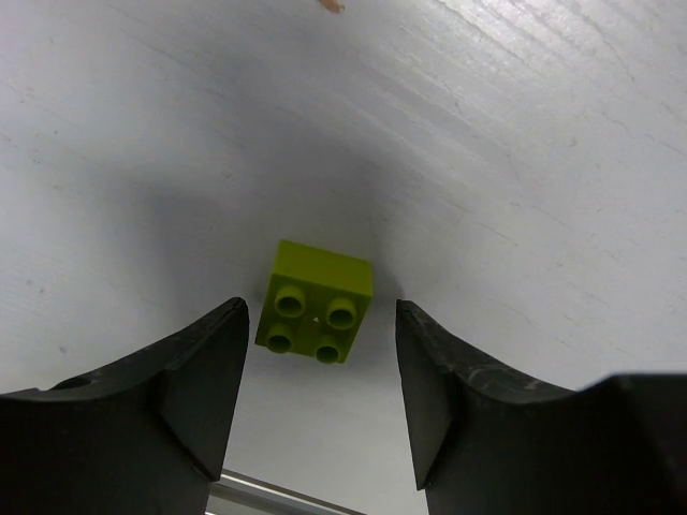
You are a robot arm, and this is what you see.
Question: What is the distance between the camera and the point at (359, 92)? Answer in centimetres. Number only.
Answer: 11.3

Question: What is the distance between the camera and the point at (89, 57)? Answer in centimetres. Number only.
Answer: 11.1

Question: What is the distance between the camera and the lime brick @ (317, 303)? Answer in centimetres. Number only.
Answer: 12.9

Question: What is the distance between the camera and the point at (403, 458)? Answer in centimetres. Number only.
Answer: 20.9

